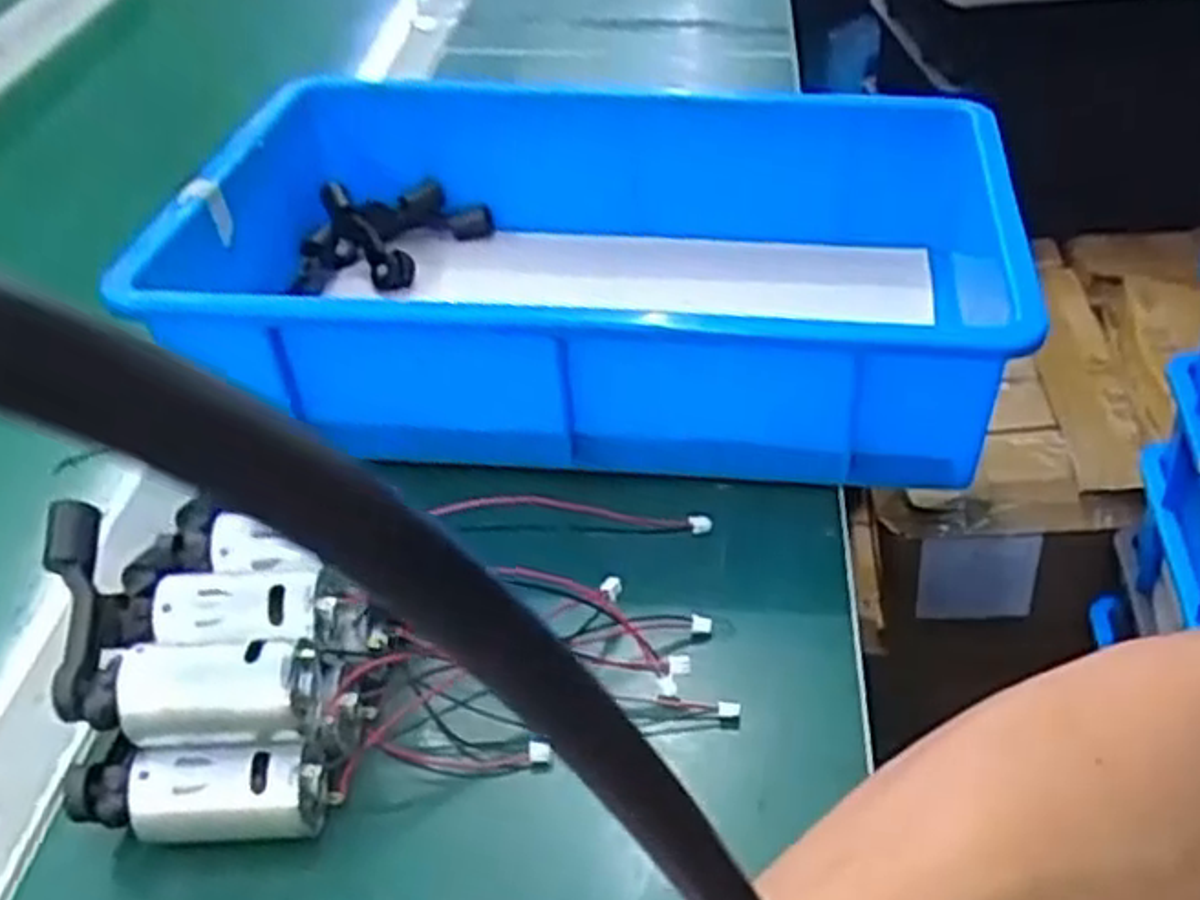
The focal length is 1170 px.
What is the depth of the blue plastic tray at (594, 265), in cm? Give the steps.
Edge pixels: (99, 287), (1050, 321)
True size ≈ 49.9 cm
Size in the image = sqrt((1050 - 99)^2 + (321 - 287)^2) = 952 px
Distance from the camera = focal length * true size / size in the image = 1170 * 49.9 / 952 = 61.3 cm
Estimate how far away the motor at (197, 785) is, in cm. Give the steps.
Edge pixels: (64, 790), (331, 797)
True size ≈ 9.2 cm
Size in the image = sqrt((331 - 64)^2 + (797 - 790)^2) = 267 px
Distance from the camera = focal length * true size / size in the image = 1170 * 9.2 / 267 = 40.3 cm
